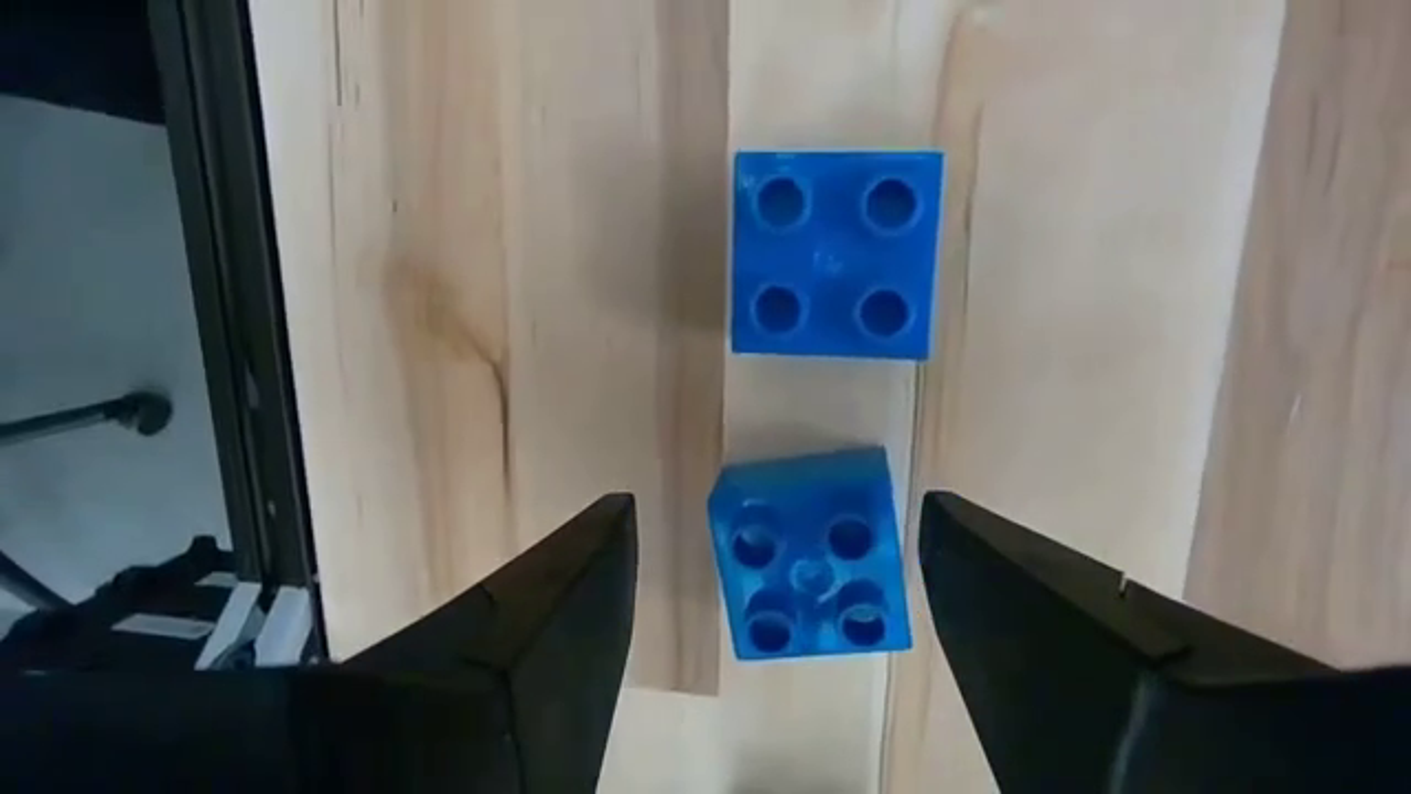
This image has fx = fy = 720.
From the image, the width of the blue block seen at <834, 234> is estimated at 3.0 cm.
From the image, the width of the tiny blue brick seen at <801, 508> is estimated at 3.0 cm.
